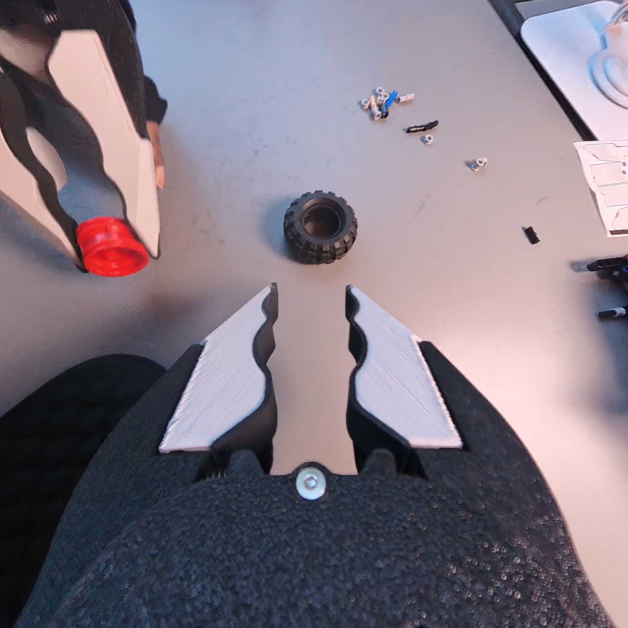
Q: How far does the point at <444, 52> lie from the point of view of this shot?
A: approx. 279 mm
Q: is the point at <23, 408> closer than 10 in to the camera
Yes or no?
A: yes
